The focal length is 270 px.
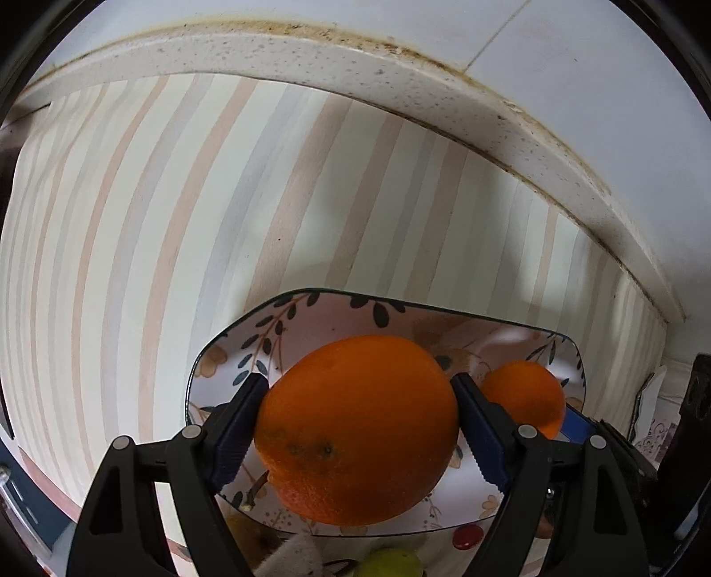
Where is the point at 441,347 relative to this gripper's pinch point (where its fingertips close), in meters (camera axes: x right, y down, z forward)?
(0.048, -0.009, 0.015)

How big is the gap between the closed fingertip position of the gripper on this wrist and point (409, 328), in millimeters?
34

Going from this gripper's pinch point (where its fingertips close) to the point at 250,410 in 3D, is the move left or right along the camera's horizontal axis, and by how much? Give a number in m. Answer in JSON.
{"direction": "left", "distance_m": 0.041}

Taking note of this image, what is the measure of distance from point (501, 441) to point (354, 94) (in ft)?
0.626

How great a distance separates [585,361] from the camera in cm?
18.7

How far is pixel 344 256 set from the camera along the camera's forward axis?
0.146m

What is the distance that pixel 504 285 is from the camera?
0.163m

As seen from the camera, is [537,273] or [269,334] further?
[537,273]

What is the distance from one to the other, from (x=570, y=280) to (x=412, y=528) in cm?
22.8

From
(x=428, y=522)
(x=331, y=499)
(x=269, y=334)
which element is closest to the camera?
(x=331, y=499)

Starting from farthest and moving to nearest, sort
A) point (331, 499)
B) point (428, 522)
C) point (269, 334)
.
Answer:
point (428, 522)
point (269, 334)
point (331, 499)

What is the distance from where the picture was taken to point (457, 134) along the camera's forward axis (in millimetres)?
146

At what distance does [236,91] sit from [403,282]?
0.166 meters

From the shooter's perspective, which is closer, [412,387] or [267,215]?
[412,387]

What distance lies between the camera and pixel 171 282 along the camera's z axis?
13.1 cm

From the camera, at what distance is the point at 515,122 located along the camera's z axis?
0.112 metres

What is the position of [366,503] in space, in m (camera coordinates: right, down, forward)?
(0.003, 0.073, 0.078)

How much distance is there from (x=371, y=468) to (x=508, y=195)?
0.183 metres

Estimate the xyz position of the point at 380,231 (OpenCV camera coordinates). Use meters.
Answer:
(0.013, -0.039, 0.148)

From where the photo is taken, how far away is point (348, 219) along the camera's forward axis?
14.5 cm

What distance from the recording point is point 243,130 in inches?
5.12

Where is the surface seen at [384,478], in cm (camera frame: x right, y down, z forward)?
(0.9, 6.2, 8.0)

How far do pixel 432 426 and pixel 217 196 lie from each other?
156 mm

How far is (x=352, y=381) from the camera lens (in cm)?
9.3

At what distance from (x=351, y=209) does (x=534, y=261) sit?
135 millimetres

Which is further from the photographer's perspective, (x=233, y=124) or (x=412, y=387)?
(x=233, y=124)

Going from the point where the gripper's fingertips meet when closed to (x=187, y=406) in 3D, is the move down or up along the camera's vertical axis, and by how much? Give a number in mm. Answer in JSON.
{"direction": "down", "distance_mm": 18}
